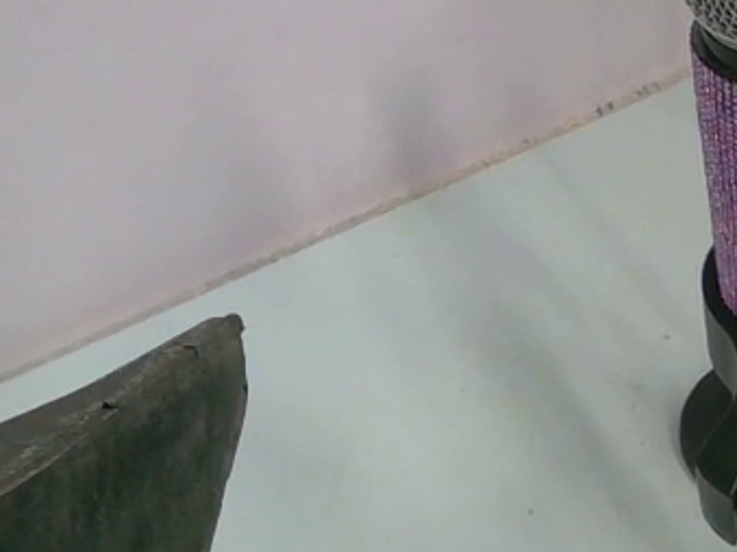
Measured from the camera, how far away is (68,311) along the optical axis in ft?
2.628

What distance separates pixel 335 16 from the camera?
0.710 m

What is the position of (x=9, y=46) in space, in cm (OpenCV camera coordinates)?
(-23.3, -15.3, 65.8)

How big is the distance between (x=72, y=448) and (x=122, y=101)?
638 mm

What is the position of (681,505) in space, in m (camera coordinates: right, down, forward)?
(0.186, 0.137, 0.541)

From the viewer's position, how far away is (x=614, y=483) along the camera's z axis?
56.6 cm

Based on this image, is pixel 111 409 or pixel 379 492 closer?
pixel 111 409

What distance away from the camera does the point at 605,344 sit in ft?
2.095

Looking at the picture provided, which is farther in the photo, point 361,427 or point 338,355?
point 338,355

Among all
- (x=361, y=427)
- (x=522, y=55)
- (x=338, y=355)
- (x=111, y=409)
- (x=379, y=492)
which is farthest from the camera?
(x=522, y=55)

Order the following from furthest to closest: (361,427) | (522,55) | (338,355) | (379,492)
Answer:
(522,55) → (338,355) → (361,427) → (379,492)

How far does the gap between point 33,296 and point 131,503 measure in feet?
2.314

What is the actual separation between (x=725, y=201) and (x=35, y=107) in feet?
1.852

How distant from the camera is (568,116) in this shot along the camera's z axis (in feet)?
2.737

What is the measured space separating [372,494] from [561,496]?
0.402ft

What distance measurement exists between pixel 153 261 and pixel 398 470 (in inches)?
11.54

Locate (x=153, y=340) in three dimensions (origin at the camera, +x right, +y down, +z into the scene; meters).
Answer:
(-0.166, 0.050, 0.787)

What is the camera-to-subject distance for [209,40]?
0.693 m

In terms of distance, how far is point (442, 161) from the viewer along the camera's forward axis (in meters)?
0.824

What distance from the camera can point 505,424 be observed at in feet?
2.033

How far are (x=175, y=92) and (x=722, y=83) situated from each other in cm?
56.3

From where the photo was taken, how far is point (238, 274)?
814 mm

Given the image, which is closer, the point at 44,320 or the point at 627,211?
the point at 627,211
